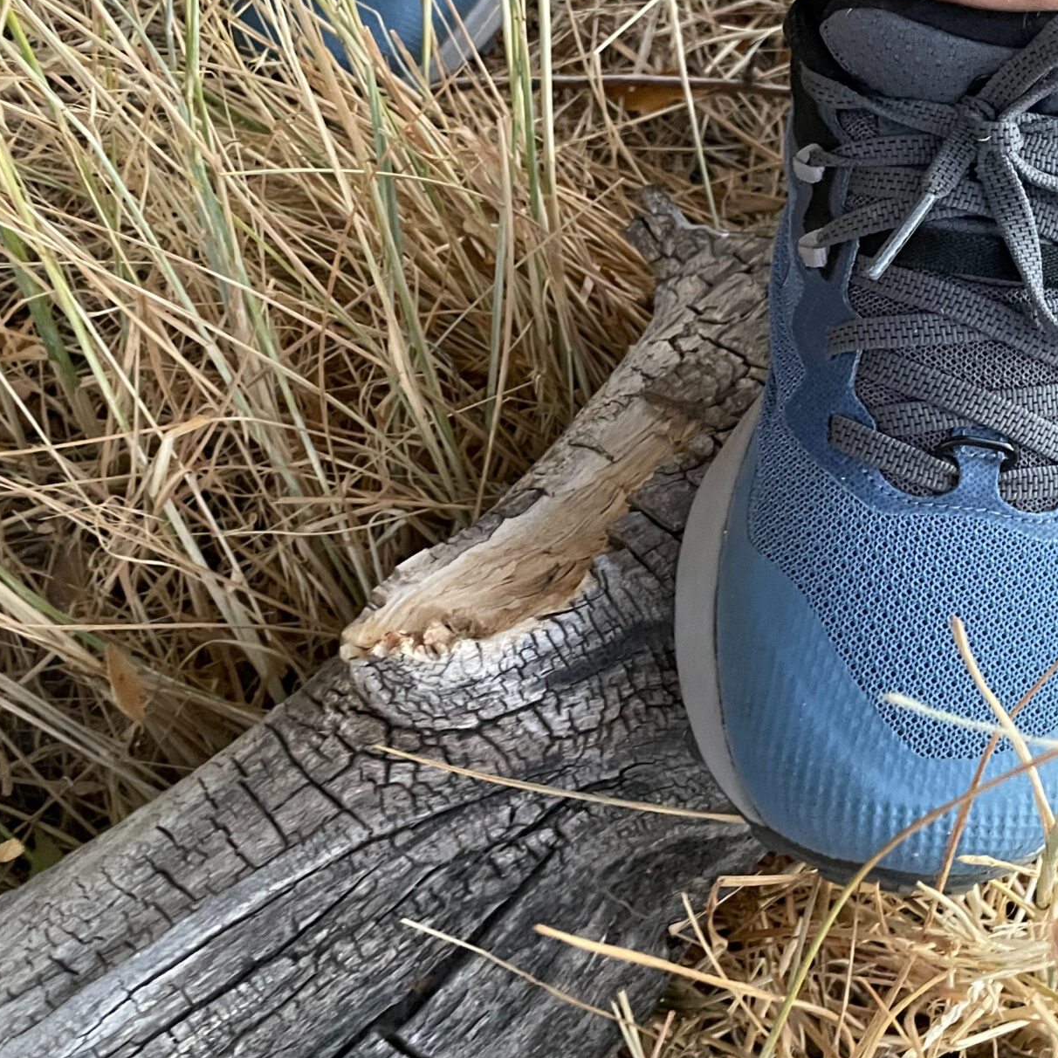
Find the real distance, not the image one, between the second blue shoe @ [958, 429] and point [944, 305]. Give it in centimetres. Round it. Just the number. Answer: 3
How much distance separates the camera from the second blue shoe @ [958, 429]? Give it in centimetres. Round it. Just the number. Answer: 37
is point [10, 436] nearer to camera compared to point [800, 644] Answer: no
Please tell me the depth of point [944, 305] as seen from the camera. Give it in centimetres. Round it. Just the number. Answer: 37
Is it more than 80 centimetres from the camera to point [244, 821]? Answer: no
